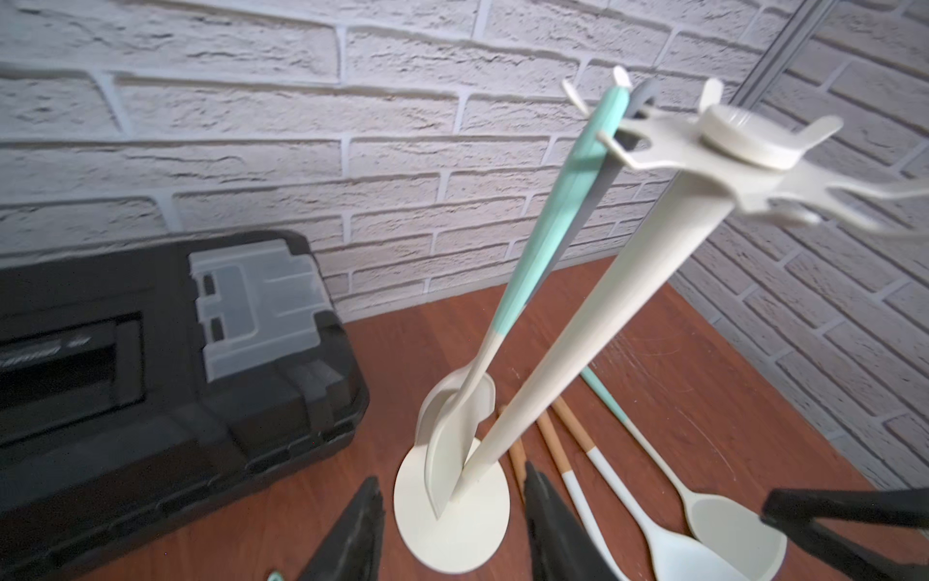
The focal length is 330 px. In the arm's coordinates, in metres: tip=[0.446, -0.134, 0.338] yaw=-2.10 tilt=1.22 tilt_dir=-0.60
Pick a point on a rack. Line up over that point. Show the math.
Rack: pixel (632, 286)
Spot straight below the gripper: below the image
Error right in the image ≈ 0.061 m
Error up in the image ≈ 0.058 m
Image right, in the arm's axes = (cos(yaw), sin(yaw)) = (cos(-2.10), sin(-2.10)) = (-0.505, -0.863)
Image up, in the arm's axes = (-sin(yaw), cos(yaw)) = (0.863, -0.505)
Move = error right · image right + error up · image up = 0.061 · (-0.505, -0.863) + 0.058 · (0.863, -0.505) = (0.019, -0.082) m
Goal = tip + move = (0.446, -0.134) + (0.019, -0.082) = (0.465, -0.216) m
Distance to move = √(0.019² + (-0.082)²) = 0.084 m
Lined up already (within 0.02 m)? 0.084 ≥ 0.02, so no
